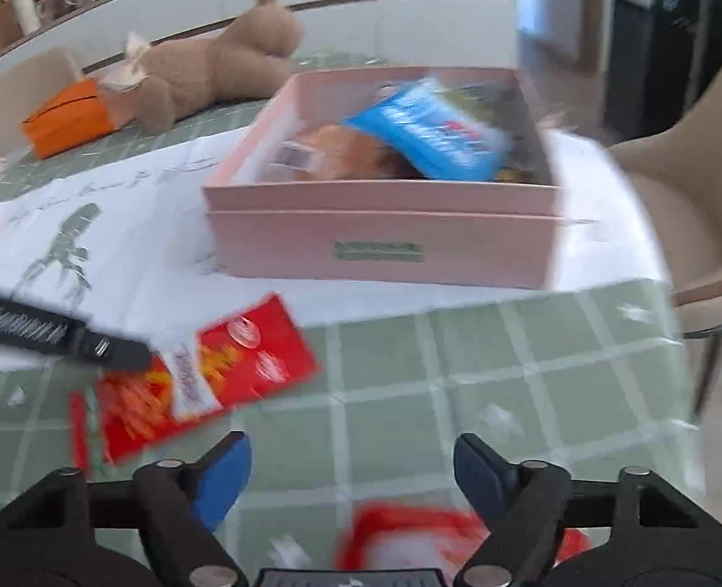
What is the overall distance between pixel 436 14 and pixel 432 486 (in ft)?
4.45

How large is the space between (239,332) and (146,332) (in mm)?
73

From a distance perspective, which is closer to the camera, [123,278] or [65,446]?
[65,446]

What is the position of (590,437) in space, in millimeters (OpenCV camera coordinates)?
(107, 65, 191)

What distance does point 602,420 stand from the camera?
19.5 cm

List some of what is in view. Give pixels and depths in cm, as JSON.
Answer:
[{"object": "glossy red foil snack packet", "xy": [207, 372], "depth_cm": 23.4}, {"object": "fuzzy brown plush toy", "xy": [213, 67], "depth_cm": 49.3}, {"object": "matt pink box", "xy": [382, 235], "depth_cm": 25.9}, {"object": "table", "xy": [500, 372], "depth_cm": 22.3}, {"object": "checked green cloth", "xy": [469, 360], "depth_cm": 23.1}]

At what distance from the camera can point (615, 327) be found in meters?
0.23

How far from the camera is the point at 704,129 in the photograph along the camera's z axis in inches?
29.51

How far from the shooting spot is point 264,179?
1.063 feet

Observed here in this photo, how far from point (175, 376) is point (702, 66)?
93.53 inches

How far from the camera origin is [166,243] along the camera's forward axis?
0.34m

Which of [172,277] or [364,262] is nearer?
[364,262]

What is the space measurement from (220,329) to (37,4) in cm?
158.4

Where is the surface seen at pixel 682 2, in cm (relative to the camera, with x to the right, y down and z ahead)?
(137.7, -128.8, 133.7)

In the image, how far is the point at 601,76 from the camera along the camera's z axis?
2509 millimetres

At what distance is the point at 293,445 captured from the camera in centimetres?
20.8

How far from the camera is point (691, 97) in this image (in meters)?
1.64

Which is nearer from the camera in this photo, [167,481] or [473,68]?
[167,481]
